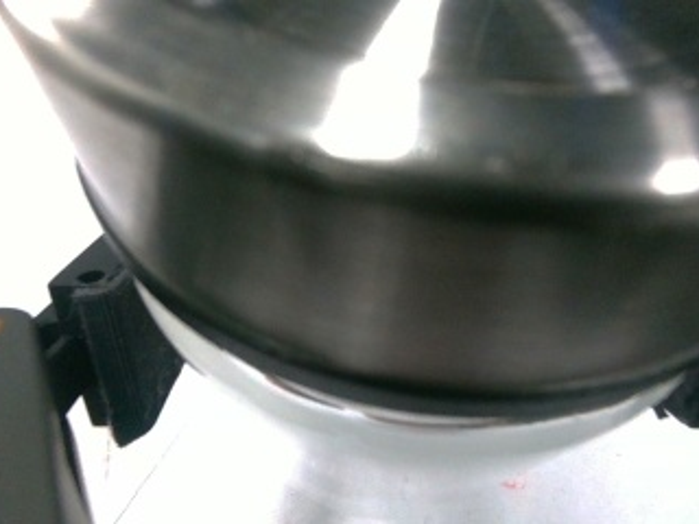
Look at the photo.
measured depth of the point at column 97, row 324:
0.07 metres.
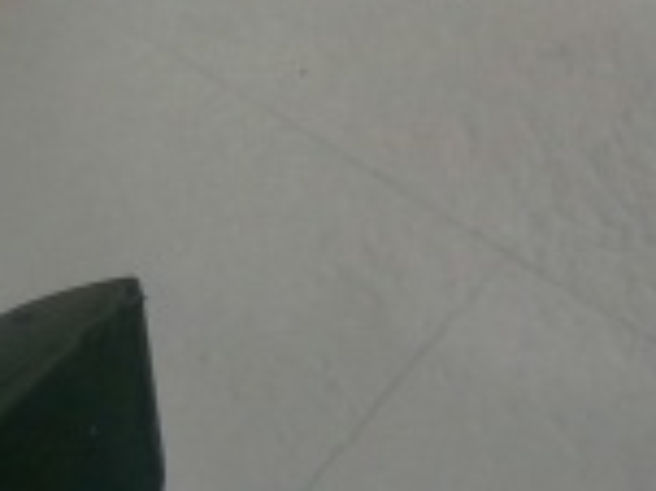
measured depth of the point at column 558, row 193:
0.17 metres.
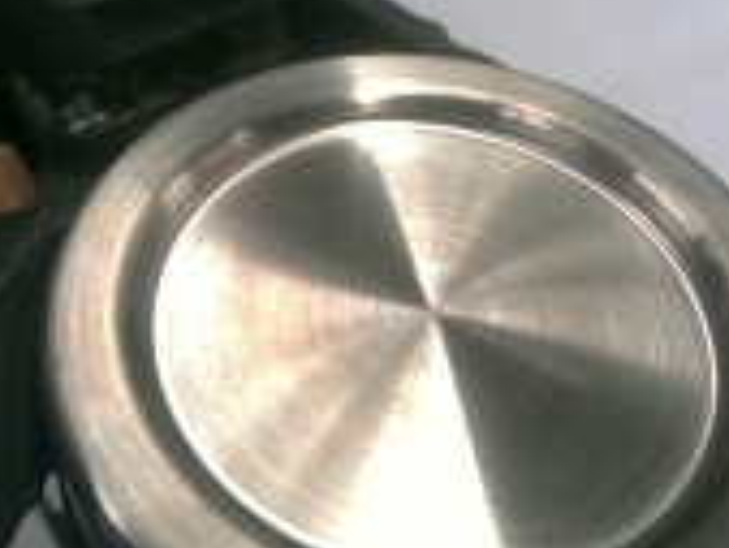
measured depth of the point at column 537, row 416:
0.08 metres.
